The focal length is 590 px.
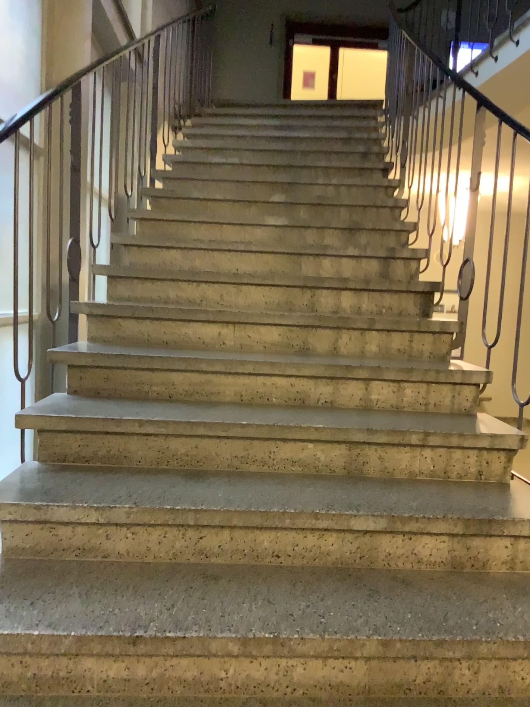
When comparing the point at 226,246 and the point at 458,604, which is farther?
the point at 226,246

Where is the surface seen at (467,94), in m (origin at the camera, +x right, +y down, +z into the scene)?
(0.90, -1.15, 2.63)

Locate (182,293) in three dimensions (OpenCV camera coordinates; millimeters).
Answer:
(-375, -270, 2685)

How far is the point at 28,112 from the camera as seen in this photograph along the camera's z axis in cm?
229

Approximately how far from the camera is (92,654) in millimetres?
1297

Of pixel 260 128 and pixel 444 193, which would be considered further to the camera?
pixel 260 128

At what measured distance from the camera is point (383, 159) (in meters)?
4.23

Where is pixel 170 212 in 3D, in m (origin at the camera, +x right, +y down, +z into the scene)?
(-0.54, -0.80, 3.38)

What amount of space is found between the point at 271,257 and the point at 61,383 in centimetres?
122

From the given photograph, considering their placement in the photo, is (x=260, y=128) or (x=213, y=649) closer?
(x=213, y=649)

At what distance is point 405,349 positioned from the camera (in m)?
2.39

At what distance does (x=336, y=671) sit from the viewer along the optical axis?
1.34m

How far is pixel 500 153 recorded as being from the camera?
223cm

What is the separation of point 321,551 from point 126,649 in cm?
57

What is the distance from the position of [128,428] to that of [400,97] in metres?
3.12

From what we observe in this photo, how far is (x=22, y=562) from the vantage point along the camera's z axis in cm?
155

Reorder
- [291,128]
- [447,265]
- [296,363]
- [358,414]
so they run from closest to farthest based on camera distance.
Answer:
[358,414] → [296,363] → [447,265] → [291,128]

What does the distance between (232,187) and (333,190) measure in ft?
2.10

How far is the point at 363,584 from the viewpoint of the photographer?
5.01 ft

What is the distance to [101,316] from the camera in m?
2.53

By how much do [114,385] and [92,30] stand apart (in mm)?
2119

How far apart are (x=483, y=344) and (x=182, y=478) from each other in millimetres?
1270

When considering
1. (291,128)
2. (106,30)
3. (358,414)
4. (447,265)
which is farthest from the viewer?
(291,128)
